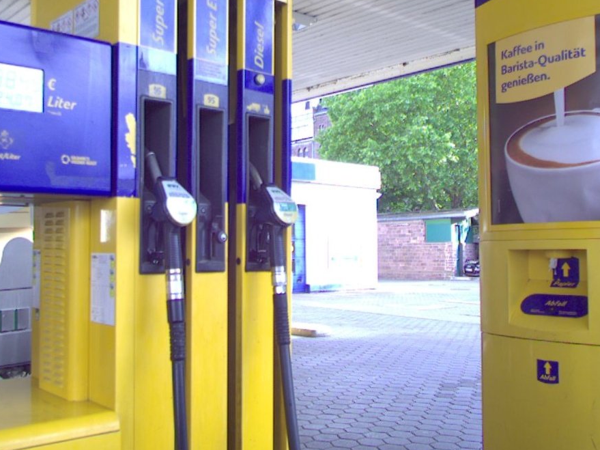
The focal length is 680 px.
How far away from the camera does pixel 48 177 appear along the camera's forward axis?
149 centimetres

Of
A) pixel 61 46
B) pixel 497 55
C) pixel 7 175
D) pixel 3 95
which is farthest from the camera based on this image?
pixel 497 55

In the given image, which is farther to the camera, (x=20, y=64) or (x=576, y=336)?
(x=576, y=336)

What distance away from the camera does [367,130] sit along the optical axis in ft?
138

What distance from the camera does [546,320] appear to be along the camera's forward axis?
1542 centimetres

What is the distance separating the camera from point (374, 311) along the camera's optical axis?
16.7 meters

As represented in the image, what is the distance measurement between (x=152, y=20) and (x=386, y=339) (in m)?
9.39

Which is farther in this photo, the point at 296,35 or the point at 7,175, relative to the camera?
the point at 296,35

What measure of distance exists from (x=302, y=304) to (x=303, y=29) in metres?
16.7

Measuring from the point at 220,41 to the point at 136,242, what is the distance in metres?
20.3

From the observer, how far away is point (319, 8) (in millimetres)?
1827

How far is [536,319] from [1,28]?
51.1 ft

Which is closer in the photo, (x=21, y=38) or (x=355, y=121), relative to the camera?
(x=21, y=38)

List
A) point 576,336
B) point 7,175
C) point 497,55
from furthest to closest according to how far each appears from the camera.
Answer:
point 576,336, point 497,55, point 7,175

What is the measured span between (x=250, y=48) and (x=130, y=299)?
18.6 meters

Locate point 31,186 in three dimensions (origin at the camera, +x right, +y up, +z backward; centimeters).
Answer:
(-59, 8, -145)

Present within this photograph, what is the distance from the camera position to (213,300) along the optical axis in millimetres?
10455

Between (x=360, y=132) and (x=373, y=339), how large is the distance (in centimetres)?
2949

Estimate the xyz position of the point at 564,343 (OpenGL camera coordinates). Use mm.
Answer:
(4233, -1839, -11333)

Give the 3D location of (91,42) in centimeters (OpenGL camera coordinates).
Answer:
(-43, 36, -135)

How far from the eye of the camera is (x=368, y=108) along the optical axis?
127 feet

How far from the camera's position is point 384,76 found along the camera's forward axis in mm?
13100

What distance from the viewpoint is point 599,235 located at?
3498mm
